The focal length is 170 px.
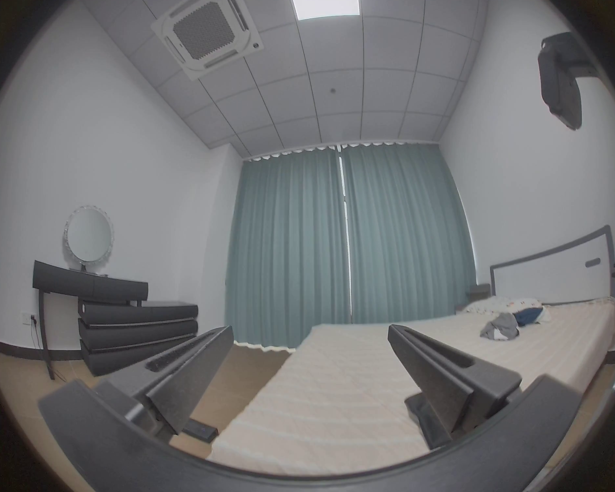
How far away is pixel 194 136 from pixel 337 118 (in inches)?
82.36

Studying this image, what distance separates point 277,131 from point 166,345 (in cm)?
292.7

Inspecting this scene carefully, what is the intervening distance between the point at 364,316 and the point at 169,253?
2.378 metres

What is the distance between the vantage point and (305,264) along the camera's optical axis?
6.626 feet

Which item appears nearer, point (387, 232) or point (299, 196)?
point (387, 232)

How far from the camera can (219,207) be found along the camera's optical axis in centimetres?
211.0

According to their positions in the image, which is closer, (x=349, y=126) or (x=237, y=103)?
(x=237, y=103)

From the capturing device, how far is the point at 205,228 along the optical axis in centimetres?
191.6

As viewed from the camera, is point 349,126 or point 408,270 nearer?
point 408,270

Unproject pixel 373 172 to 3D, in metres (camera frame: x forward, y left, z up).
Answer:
(2.168, -0.923, 1.027)

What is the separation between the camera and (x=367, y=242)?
194.6cm

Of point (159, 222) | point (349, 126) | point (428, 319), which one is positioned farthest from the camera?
point (349, 126)

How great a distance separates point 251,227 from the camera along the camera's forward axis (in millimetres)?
2308

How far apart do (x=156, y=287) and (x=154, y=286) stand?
24 millimetres

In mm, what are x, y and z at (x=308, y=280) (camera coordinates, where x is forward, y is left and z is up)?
(1964, -17, -408)

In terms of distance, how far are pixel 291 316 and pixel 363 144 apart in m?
2.659

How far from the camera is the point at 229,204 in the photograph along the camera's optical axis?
7.636 ft

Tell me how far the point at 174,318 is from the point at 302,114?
2.800m

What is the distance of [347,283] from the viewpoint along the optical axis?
1.873 m

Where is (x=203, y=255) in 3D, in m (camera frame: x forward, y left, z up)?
(1.819, 1.237, -0.114)

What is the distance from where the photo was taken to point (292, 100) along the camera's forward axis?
166.5cm

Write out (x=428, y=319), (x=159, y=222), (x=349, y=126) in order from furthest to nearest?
(x=349, y=126)
(x=159, y=222)
(x=428, y=319)

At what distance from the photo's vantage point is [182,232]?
1893 mm
